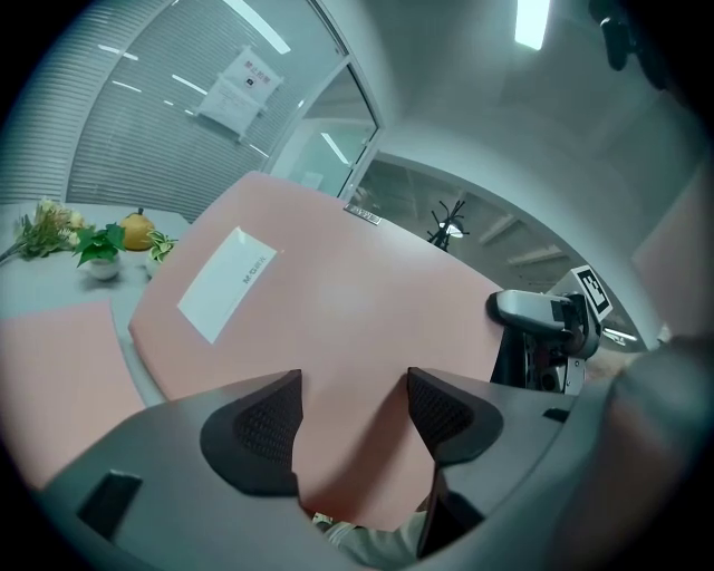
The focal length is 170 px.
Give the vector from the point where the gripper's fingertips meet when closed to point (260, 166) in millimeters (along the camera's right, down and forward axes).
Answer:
(-650, -893, 808)

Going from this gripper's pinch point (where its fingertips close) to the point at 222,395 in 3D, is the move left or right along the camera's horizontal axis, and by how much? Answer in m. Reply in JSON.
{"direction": "left", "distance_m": 0.058}

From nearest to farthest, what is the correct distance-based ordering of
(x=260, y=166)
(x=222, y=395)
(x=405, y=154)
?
(x=222, y=395)
(x=260, y=166)
(x=405, y=154)

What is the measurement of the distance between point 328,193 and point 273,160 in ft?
3.056

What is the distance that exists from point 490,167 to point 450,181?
0.480 m

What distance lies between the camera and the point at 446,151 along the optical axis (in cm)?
144.3

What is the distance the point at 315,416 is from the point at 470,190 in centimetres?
227.9

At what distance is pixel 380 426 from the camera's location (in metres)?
0.083

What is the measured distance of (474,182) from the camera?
4.524 ft

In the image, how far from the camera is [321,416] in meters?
0.084

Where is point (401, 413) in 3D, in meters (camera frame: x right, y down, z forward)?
(0.028, 0.075, 0.086)

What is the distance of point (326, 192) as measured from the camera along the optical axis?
5.969ft

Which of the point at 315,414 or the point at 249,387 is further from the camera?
the point at 315,414

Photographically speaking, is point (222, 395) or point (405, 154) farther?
point (405, 154)

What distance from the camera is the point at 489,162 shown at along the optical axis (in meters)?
1.281

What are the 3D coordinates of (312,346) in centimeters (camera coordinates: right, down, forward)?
(-2.5, 3.5, 9.8)

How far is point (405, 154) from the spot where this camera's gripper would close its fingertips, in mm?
2308

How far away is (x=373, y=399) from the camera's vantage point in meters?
0.089

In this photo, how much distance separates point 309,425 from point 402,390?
0.059 m

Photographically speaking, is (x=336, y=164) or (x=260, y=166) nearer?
(x=260, y=166)

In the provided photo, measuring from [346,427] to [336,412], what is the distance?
0.45 inches

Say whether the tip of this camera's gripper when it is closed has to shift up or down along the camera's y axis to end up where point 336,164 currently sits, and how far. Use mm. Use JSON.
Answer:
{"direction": "up", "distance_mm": 1547}

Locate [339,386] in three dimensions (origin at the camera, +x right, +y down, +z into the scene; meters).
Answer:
(-0.009, 0.058, 0.091)

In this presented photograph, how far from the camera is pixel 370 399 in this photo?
0.089m

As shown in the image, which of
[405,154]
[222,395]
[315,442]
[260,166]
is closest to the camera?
[222,395]

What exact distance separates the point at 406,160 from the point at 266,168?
5.148 feet

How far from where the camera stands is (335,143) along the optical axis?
1.585m
